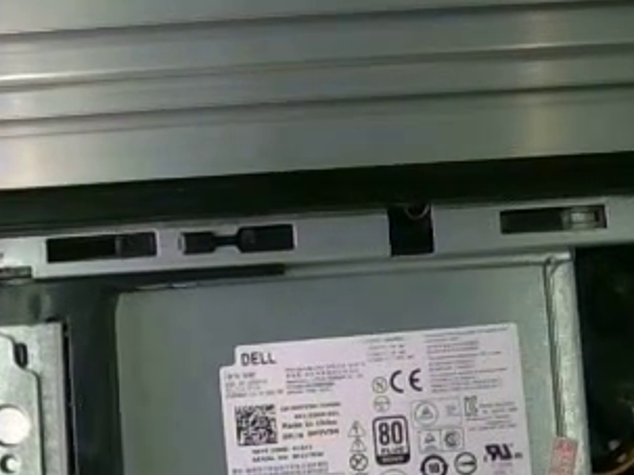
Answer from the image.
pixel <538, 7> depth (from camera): 16.1 inches
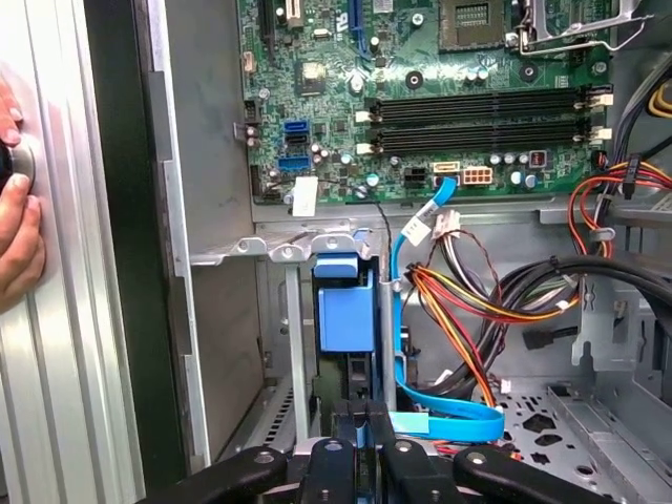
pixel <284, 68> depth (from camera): 11.4 inches
